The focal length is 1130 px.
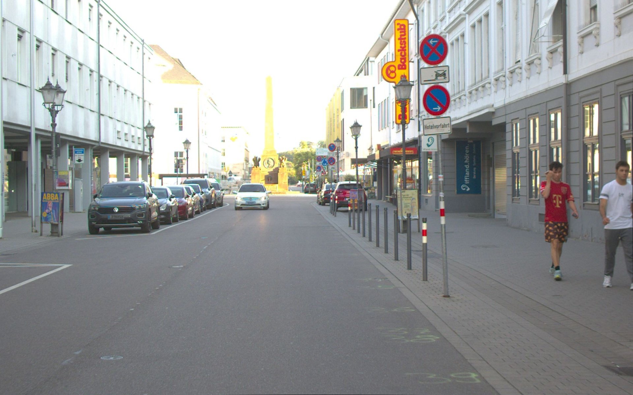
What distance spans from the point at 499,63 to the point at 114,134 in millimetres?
29855

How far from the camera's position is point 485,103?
4136cm

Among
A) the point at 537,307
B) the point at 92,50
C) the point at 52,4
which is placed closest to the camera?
the point at 537,307

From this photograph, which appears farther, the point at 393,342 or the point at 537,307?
the point at 537,307

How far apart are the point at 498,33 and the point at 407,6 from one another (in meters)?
25.4

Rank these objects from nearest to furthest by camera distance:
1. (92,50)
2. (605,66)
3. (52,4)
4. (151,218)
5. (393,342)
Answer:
1. (393,342)
2. (605,66)
3. (151,218)
4. (52,4)
5. (92,50)

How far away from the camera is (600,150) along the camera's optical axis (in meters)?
25.8

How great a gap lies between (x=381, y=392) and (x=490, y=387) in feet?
2.85

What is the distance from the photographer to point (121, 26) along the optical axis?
67019 millimetres

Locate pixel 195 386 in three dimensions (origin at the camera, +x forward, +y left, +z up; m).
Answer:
(8.50, 0.89, -1.45)

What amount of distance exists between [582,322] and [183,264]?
9174 mm

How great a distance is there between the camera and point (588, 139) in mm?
26805

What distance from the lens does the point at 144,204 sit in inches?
1310

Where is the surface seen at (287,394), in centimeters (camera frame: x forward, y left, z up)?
(822, 20, -145)

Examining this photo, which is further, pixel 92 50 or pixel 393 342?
pixel 92 50

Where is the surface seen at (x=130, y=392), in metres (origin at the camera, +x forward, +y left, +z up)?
(8.17, 1.33, -1.44)

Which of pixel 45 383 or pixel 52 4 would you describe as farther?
pixel 52 4

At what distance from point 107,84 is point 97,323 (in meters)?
50.4

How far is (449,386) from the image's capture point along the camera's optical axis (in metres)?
8.58

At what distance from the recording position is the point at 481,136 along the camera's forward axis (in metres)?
50.7

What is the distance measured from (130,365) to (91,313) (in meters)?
3.95

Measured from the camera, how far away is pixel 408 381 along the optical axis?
8.85 meters

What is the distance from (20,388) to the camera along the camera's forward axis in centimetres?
826
